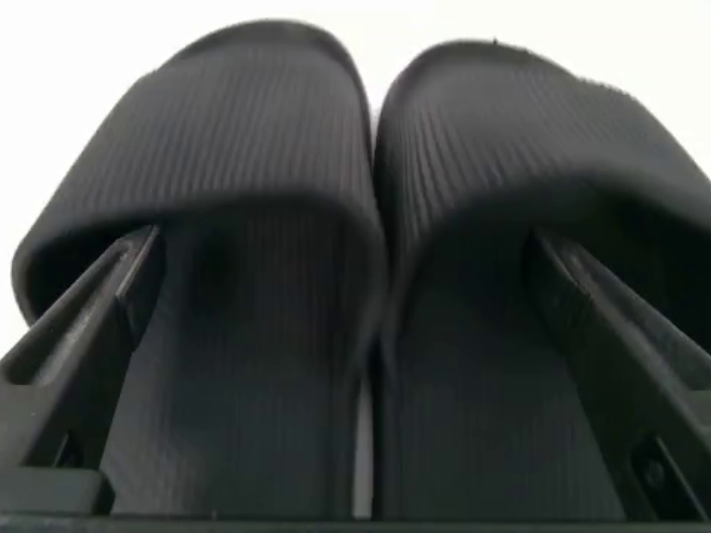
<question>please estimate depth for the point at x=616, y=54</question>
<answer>0.253 m</answer>
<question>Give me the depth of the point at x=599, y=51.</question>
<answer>0.253 m</answer>
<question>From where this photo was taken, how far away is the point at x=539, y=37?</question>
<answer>0.254 m</answer>
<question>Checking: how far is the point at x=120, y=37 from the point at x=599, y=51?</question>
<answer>0.245 m</answer>
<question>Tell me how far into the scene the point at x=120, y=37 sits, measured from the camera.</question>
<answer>0.240 m</answer>
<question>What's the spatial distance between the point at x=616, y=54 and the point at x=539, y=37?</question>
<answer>0.038 m</answer>
